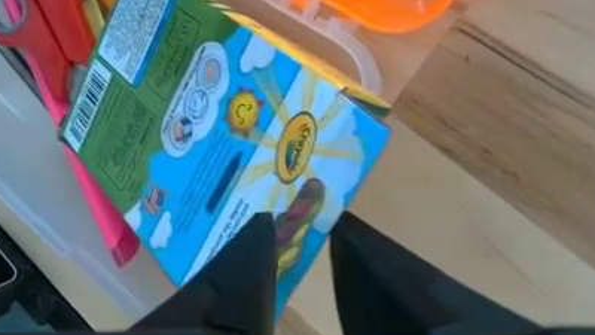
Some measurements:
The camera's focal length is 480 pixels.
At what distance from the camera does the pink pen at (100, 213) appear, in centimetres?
That's 19.2 cm.
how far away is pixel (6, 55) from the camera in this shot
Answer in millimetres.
It's roughly 229 mm from the lens.
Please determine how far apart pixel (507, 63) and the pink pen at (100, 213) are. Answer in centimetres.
Somewhere around 16.1 cm.
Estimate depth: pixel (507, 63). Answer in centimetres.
Around 15.9 cm.
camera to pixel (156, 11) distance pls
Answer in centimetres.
Around 14.2 cm.
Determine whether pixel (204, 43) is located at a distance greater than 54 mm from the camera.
yes
